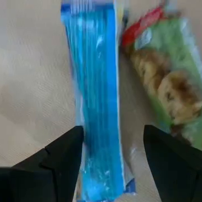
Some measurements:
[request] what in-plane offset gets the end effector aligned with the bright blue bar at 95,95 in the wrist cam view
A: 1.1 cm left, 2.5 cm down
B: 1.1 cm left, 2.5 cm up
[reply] B
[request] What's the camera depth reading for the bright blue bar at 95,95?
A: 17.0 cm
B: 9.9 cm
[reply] B
